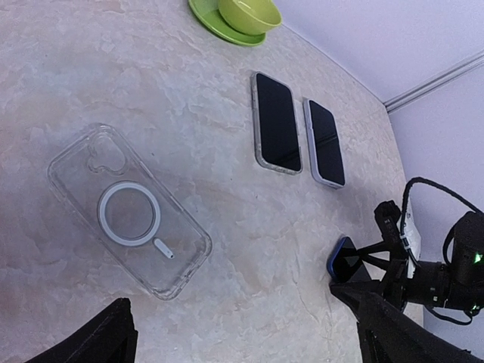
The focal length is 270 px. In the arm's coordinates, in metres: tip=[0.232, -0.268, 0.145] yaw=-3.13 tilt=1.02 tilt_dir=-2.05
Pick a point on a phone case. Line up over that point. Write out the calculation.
Phone case: at (100, 160)
Going straight down, the gripper lands at: (143, 297)
Error right in the image ≈ -0.051 m
Error up in the image ≈ 0.112 m
Image right, in the arm's axes = (cos(yaw), sin(yaw)) = (cos(-3.13), sin(-3.13)) = (-1.000, -0.012)
Image up, in the arm's axes = (-sin(yaw), cos(yaw)) = (0.012, -1.000)
Move = error right × image right + error up × image up = -0.051 × (-1.000, -0.012) + 0.112 × (0.012, -1.000) = (0.052, -0.111) m
Goal = tip + move = (0.232, -0.268) + (0.052, -0.111) = (0.284, -0.379) m
Length of the move = √(0.052² + (-0.111)²) = 0.123 m
Lined up before the move (within 0.02 m)? 0.123 ≥ 0.02, so no
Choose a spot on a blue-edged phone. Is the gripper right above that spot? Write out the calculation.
Blue-edged phone: at (345, 266)
Going straight down, the gripper lands at: (143, 297)
Error right in the image ≈ 0.274 m
Error up in the image ≈ 0.030 m
Image right, in the arm's axes = (cos(yaw), sin(yaw)) = (cos(-3.13), sin(-3.13)) = (-1.000, -0.012)
Image up, in the arm's axes = (-sin(yaw), cos(yaw)) = (0.012, -1.000)
Move = error right × image right + error up × image up = 0.274 × (-1.000, -0.012) + 0.030 × (0.012, -1.000) = (-0.274, -0.033) m
Goal = tip + move = (0.232, -0.268) + (-0.274, -0.033) = (-0.042, -0.301) m
Length of the move = √((-0.274)² + (-0.033)²) = 0.276 m
Lined up (within 0.02 m)? 0.276 ≥ 0.02, so no
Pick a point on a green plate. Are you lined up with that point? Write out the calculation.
Green plate: at (217, 26)
Going straight down, the gripper lands at: (143, 297)
Error right in the image ≈ 0.052 m
Error up in the image ≈ 0.362 m
Image right, in the arm's axes = (cos(yaw), sin(yaw)) = (cos(-3.13), sin(-3.13)) = (-1.000, -0.012)
Image up, in the arm's axes = (-sin(yaw), cos(yaw)) = (0.012, -1.000)
Move = error right × image right + error up × image up = 0.052 × (-1.000, -0.012) + 0.362 × (0.012, -1.000) = (-0.048, -0.363) m
Goal = tip + move = (0.232, -0.268) + (-0.048, -0.363) = (0.184, -0.631) m
Length of the move = √((-0.048)² + (-0.363)²) = 0.366 m
Lined up (within 0.02 m)? 0.366 ≥ 0.02, so no
